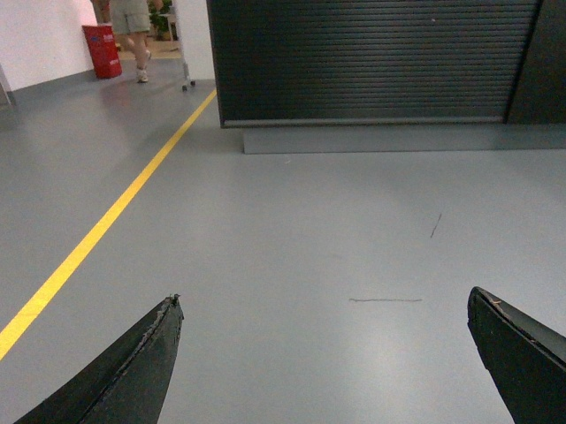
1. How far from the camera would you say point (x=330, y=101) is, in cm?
163.4
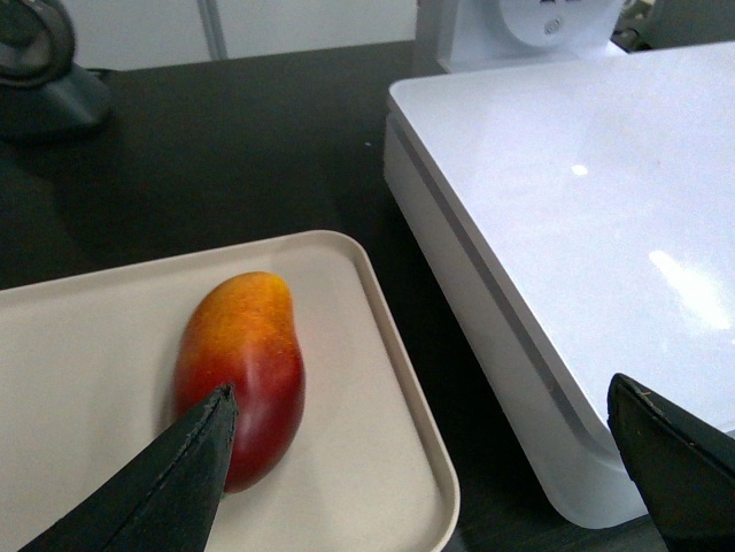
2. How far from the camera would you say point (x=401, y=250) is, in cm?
34.4
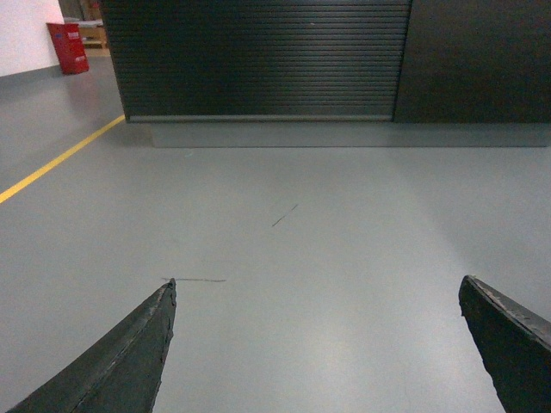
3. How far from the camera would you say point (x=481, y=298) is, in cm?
8.9
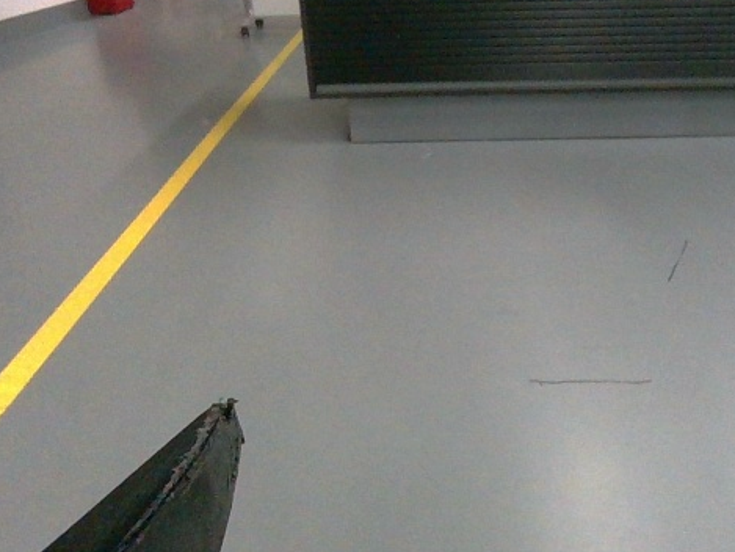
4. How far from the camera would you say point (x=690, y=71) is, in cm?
162.4
